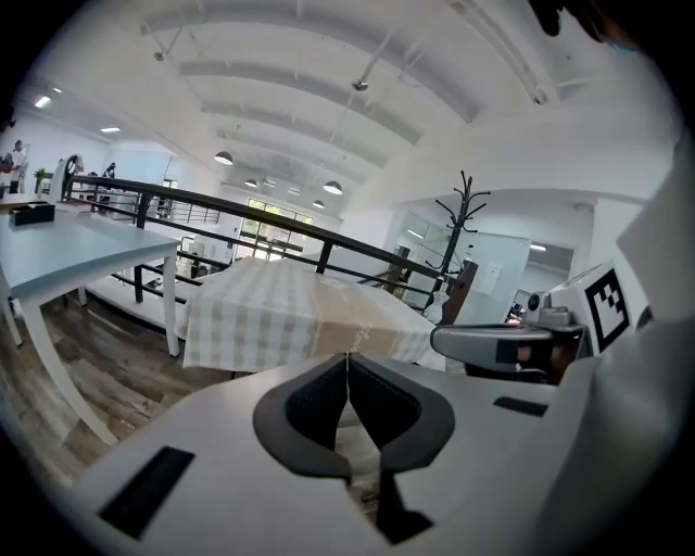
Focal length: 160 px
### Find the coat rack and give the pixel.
(465, 216)

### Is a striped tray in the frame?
No

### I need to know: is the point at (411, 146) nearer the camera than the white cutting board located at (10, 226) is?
I'd need a view that shows the white cutting board, and this one doesn't.

